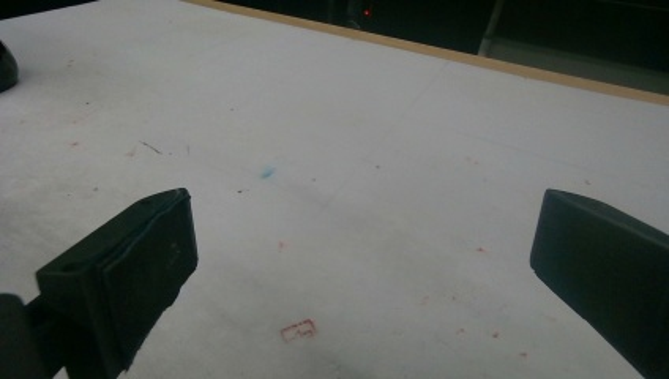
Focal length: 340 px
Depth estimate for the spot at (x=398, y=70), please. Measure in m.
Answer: 0.357 meters
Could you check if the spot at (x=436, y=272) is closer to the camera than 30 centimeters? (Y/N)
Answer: Y
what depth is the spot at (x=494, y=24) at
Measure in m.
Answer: 1.407 meters
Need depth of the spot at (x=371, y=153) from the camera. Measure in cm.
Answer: 23.7 centimeters
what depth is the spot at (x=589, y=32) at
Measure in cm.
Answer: 128.3 centimeters
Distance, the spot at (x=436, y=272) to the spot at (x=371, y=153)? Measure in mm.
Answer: 100 millimeters
